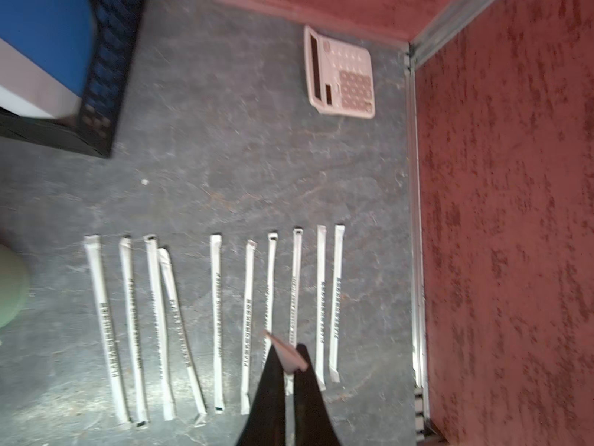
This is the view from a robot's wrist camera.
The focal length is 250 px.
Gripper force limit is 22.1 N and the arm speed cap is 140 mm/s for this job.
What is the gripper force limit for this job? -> The gripper force limit is 22.1 N.
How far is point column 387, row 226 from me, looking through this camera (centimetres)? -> Maybe 46.4 centimeters.
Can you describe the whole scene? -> A row of thin, white wrapped sticks with printing on them lies on a worn grey surface, with the tip of a dark gripper reaching in from the bottom edge. A pale pink calculator sits near the top, and part of a black container with something blue and white is in the top left corner. A reddish, mottled surface with a metal edge strip runs along the right side.
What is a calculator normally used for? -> It is used for working out sums and other arithmetic.
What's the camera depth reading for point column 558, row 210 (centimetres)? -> I'd estimate 32.8 centimeters.
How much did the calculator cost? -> The photo can't show that.
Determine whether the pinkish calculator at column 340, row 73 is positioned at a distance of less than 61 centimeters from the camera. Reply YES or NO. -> YES.
